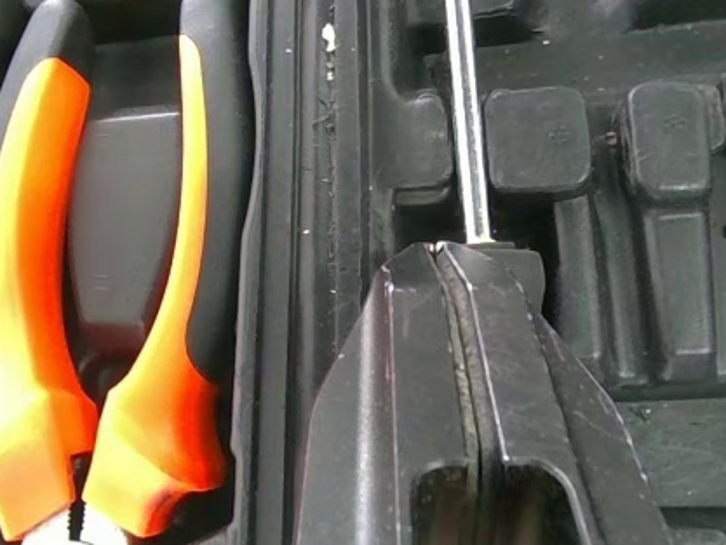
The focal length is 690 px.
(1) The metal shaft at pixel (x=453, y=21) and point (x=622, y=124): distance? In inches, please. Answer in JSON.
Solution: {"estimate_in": 1.5}
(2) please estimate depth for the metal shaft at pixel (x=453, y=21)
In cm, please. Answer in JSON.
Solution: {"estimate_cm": 12.6}
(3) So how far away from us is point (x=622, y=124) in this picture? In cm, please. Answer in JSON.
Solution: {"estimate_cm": 11.2}
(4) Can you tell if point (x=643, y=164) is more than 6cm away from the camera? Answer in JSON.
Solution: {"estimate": true}
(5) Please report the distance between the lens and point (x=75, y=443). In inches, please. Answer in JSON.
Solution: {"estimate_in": 4.6}
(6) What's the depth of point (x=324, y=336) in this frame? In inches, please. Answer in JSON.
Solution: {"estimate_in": 4.2}
